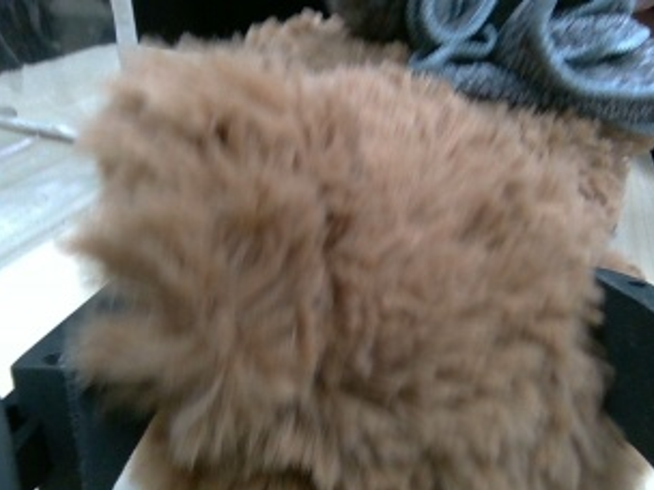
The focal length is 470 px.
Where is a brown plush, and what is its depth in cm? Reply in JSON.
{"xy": [343, 237], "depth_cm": 7.3}
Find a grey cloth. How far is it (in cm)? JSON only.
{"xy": [558, 63], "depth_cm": 11.3}
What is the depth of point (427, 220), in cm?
7.9
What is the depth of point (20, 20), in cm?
27.8
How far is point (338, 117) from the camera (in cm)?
8.2
